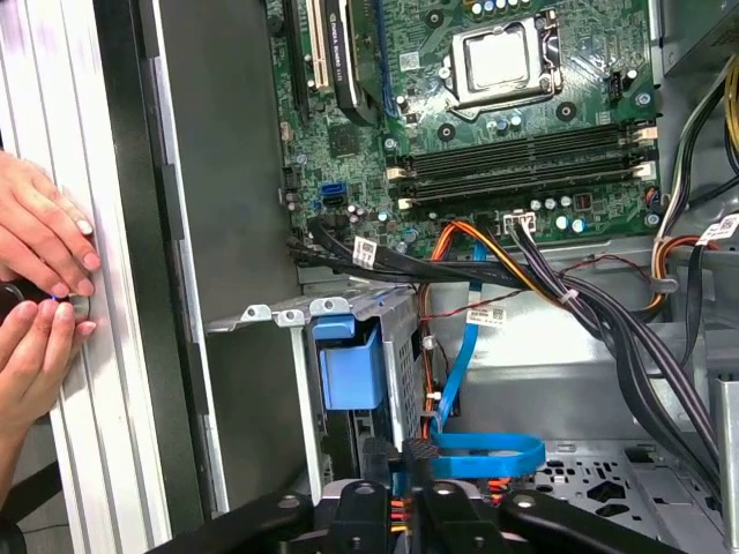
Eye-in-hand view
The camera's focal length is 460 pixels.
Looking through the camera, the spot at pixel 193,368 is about 19.8 centimeters away.
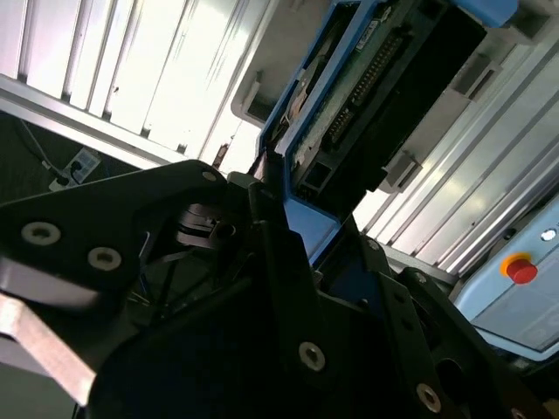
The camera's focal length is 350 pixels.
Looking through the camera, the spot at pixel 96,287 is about 6.3 centimeters away.
